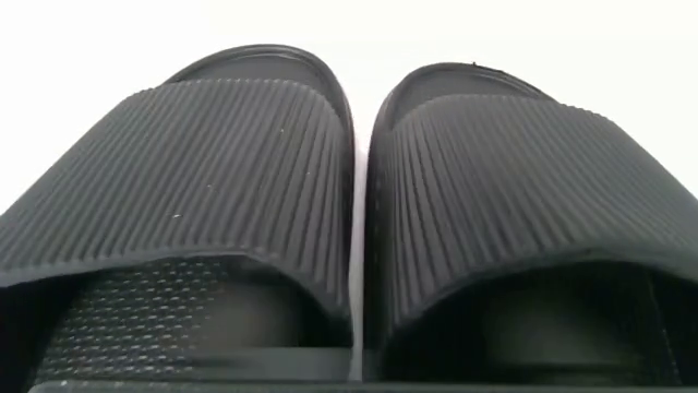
How far off is the spot at [659, 93] from whoever took this picture? 187 mm
Tell me the distance from the camera to the spot at [659, 109]. 185 mm
Next, the distance between the spot at [659, 109] and the spot at [659, 93]. 10 mm
